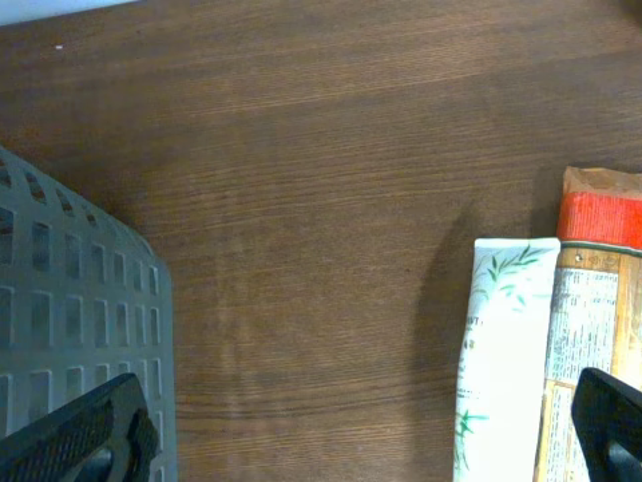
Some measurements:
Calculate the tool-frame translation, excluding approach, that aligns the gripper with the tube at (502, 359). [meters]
You'd move 0.10 meters right and 0.13 meters down.

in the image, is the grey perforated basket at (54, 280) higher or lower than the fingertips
The grey perforated basket at (54, 280) is higher in the image.

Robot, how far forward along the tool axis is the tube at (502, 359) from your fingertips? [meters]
Approximately 0.16 meters.

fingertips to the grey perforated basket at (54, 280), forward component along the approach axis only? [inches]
It's 5 inches.

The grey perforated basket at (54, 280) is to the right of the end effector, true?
No.

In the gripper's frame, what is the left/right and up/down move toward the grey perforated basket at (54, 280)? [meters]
It's 0.16 meters left and 0.04 meters down.

